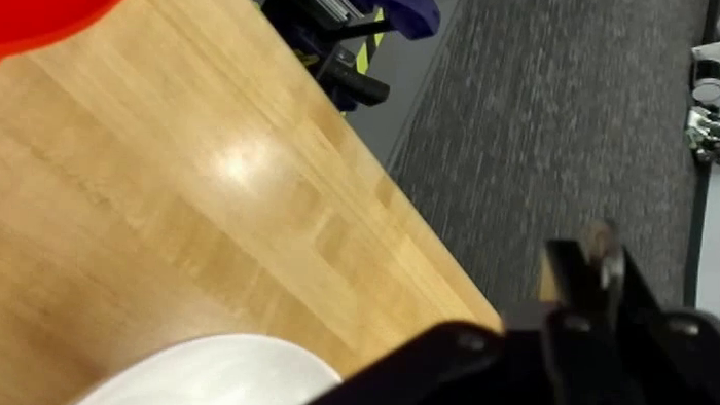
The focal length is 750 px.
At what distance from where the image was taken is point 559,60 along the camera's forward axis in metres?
2.96

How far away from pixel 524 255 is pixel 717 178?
8.423 ft

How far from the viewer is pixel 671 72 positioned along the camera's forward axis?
4.24 metres

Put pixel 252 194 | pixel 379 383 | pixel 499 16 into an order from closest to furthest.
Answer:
pixel 379 383 → pixel 252 194 → pixel 499 16

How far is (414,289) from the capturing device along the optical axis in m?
0.44

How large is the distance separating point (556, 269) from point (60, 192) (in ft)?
0.64

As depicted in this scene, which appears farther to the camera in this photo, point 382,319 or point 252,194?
point 382,319

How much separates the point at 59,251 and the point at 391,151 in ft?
5.96

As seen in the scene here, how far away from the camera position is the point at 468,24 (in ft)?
7.97

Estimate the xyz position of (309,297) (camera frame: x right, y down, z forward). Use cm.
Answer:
(-2.4, 4.6, 37.3)

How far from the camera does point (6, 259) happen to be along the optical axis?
0.862ft

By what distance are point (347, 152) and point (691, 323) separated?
290mm

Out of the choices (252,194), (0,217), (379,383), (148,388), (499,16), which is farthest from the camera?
(499,16)

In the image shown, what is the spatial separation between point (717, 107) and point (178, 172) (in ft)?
16.27

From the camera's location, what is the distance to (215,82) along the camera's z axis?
33.5 centimetres

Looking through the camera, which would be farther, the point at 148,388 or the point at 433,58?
the point at 433,58

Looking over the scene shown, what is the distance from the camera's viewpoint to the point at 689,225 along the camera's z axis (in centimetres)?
446.8

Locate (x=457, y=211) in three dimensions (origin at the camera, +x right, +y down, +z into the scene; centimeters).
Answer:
(30.4, 2.7, 233.1)

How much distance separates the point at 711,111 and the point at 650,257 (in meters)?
1.40

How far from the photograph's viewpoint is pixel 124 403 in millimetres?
241

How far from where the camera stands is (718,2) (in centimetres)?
465.8

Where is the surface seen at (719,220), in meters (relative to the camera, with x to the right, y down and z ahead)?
(2.222, 0.110, 4.439)

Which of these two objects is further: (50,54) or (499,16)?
(499,16)
